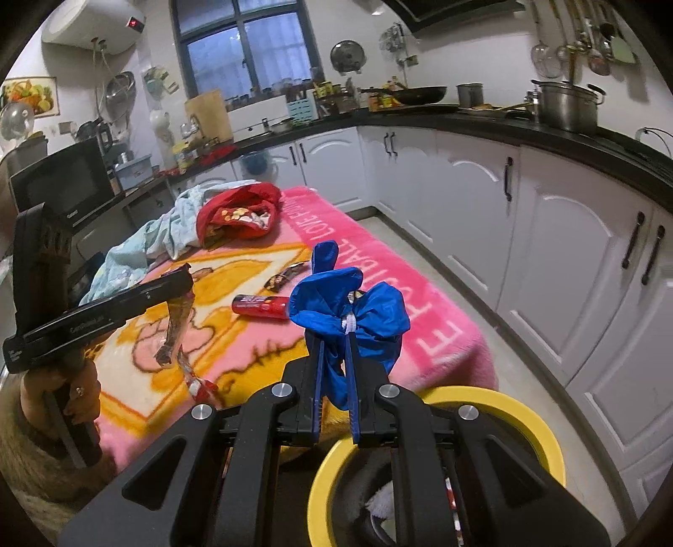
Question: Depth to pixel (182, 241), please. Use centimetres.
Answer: Approx. 57.5 centimetres.

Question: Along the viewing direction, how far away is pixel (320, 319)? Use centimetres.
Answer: Approx. 11.8 centimetres.

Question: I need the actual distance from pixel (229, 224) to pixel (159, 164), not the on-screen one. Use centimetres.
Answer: Approx. 149.4 centimetres.

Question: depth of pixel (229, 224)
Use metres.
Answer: Approx. 0.526 metres.

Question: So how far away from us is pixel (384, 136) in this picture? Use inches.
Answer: Approx. 46.8 inches.

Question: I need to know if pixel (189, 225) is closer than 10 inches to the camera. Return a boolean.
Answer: False

